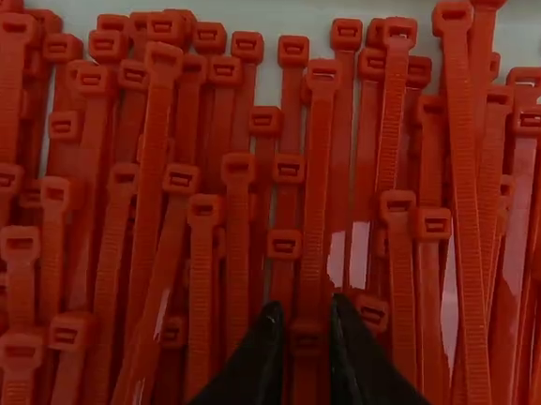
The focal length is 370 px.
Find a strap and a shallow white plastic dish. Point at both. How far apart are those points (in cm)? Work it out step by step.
Strap: pixel (162, 57), depth ≈ 9.7 cm
Shallow white plastic dish: pixel (275, 1), depth ≈ 11.1 cm
Offset in the image plane ≈ 3.6 cm
Depth offset = 11.1 − 9.7 = 1.4 cm
Straight-line distance = √(offset in the image plane² + depth offset²) = √(3.6² + 1.4²) = 3.9 cm
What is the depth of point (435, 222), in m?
0.091
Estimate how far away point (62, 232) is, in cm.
9.1
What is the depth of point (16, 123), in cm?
9.8
